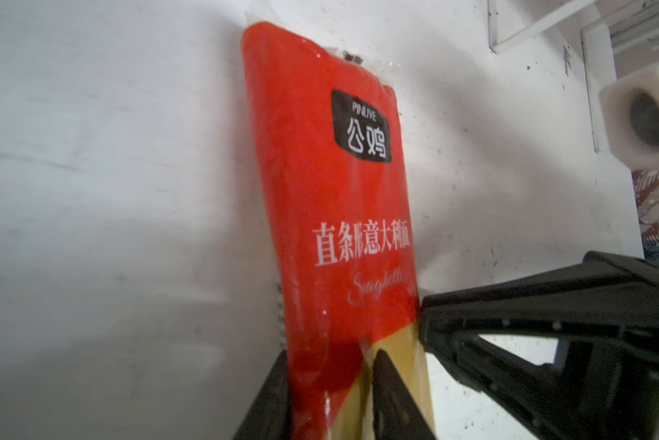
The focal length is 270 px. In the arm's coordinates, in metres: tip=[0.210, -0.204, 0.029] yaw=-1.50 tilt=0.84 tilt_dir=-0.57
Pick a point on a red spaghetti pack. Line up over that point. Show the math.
Red spaghetti pack: pixel (324, 109)
Spot straight below the gripper: (329, 364)
Offset right in the picture: about -0.010 m
Offset up in the picture: about 0.080 m
Picture right, in the arm's axes = (cos(yaw), sin(yaw)) = (cos(-1.50), sin(-1.50)) = (0.071, -0.997)
Picture up, in the arm's axes = (-sin(yaw), cos(yaw)) = (0.997, 0.071)
Move = offset right * picture right + offset up * picture up = -0.010 * (0.071, -0.997) + 0.080 * (0.997, 0.071) = (0.079, 0.016) m
Goal = tip + move = (0.210, -0.204) + (0.079, 0.016) = (0.289, -0.188) m
Length of the move = sqrt(0.079^2 + 0.016^2) = 0.081 m
Lined up before the move (within 0.02 m)? 0.081 >= 0.02, so no
